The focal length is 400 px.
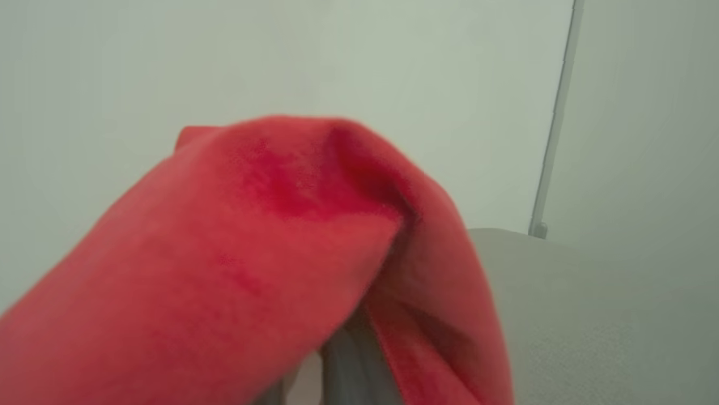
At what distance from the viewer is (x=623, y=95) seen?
0.960 meters

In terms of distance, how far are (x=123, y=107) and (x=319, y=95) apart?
0.278 meters

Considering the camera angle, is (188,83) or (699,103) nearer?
(188,83)

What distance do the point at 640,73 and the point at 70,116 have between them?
3.608 feet

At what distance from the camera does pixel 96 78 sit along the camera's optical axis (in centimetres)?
42.1

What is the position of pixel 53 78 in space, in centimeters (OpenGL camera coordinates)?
(-32.6, 13.3, -39.4)

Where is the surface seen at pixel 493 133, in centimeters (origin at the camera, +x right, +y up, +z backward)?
(31.2, 16.0, -95.9)

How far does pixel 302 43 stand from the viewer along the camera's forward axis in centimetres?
57.7

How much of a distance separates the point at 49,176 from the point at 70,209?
45 mm

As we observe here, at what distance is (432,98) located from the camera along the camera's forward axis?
79.0 centimetres

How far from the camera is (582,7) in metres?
1.012

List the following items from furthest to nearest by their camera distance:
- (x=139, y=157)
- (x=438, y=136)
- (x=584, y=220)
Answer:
(x=584, y=220) → (x=438, y=136) → (x=139, y=157)

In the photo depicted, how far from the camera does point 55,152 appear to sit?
413mm

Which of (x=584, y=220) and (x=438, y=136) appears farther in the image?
(x=584, y=220)

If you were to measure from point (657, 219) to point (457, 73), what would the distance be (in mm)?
575

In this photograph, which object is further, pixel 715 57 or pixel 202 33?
pixel 715 57

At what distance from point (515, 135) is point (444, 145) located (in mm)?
278

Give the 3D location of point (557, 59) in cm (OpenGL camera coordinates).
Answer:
(49.4, 35.6, -104.2)

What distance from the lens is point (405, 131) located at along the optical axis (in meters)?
0.763

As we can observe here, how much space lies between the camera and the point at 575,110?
1.035 metres

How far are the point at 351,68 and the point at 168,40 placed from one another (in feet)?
0.941

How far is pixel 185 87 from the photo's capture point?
0.487 m

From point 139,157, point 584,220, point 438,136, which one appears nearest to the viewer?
point 139,157
